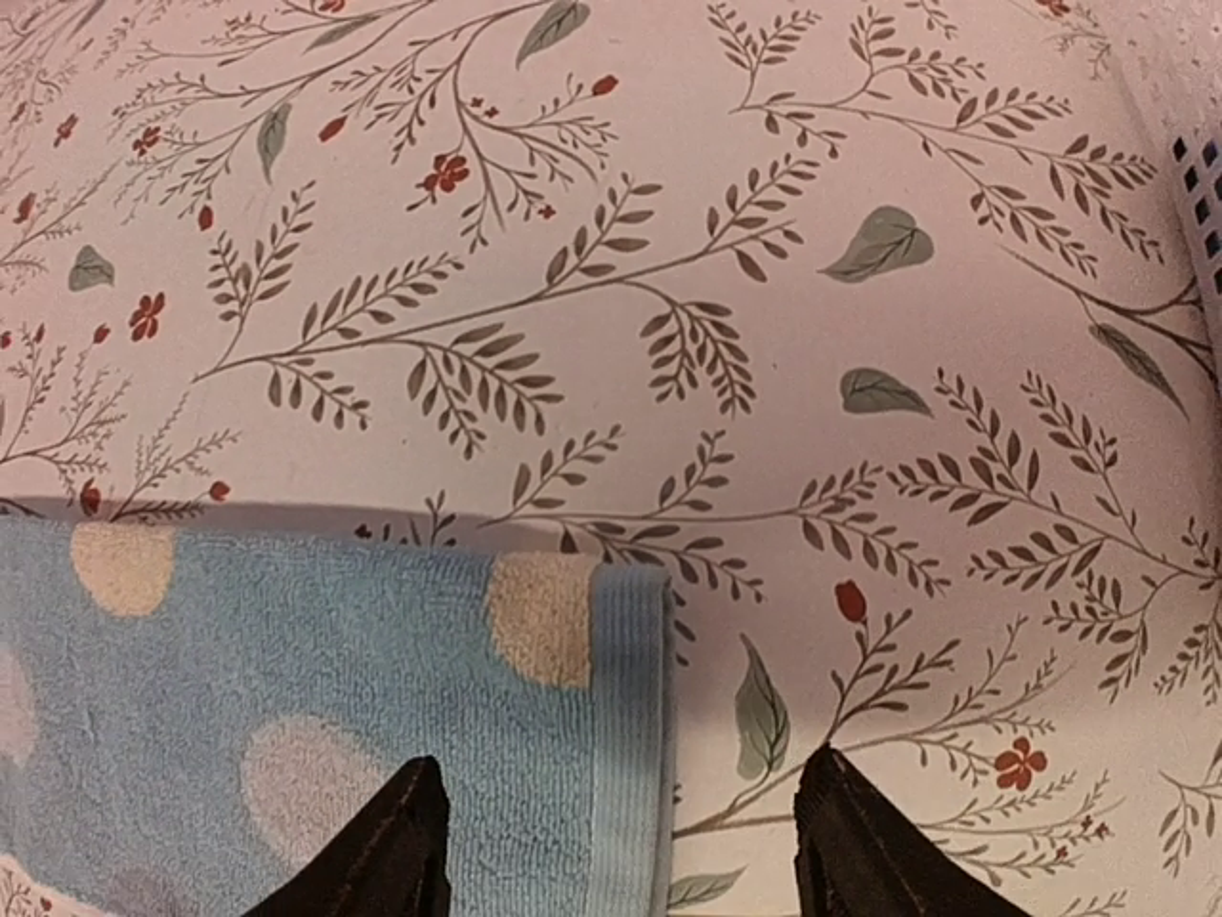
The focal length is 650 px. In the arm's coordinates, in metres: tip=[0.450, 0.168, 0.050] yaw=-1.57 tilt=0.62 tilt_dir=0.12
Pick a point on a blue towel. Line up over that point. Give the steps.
Blue towel: at (214, 696)
Going straight down, the gripper lands at: (637, 730)
Error right in the image ≈ -0.109 m
Error up in the image ≈ 0.000 m
Image right, in the arm's axes = (cos(yaw), sin(yaw)) = (cos(-1.57), sin(-1.57)) = (0.001, -1.000)
Image up, in the arm's axes = (-sin(yaw), cos(yaw)) = (1.000, 0.001)
Move = error right * image right + error up * image up = -0.109 * (0.001, -1.000) + 0.000 * (1.000, 0.001) = (0.000, 0.109) m
New position = tip + move = (0.450, 0.168) + (0.000, 0.109) = (0.450, 0.277) m
Length of the move = sqrt(0.000^2 + 0.109^2) = 0.109 m
Lined up before moving (within 0.02 m)? 0.109 >= 0.02, so no
